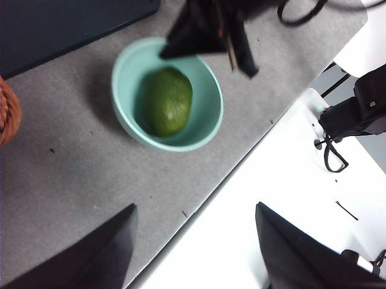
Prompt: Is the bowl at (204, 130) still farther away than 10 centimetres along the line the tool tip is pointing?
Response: yes

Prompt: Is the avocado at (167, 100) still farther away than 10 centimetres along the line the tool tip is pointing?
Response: yes

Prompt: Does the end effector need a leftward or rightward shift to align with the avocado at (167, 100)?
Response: Left, I think.

